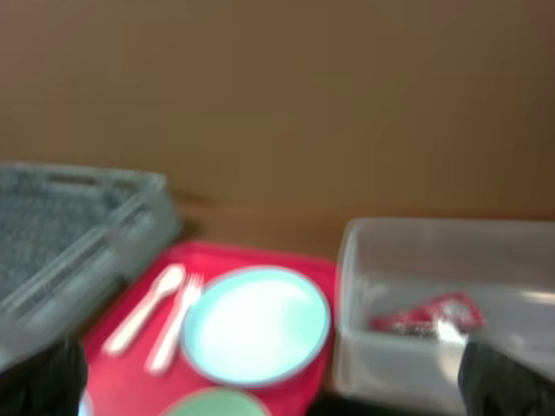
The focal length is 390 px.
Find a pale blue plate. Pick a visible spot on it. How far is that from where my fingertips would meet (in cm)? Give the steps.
Where the fingertips would meet: at (271, 355), depth ≈ 9.5 cm
Pale blue plate: at (256, 326), depth ≈ 49.5 cm
Ahead = object depth - fingertip depth = 49.5 - 9.5 = 40.0 cm
Right of the fingertips ≈ -2.0 cm
Down from the fingertips ≈ 10.9 cm
Distance = √(ahead² + right² + down²) = √(40.0² + (-2.0)² + 10.9²) = 41.5 cm
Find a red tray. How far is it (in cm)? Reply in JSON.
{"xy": [133, 396], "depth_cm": 43.8}
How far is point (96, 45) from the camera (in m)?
0.649
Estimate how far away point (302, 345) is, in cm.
46.0
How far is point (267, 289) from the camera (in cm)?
54.6
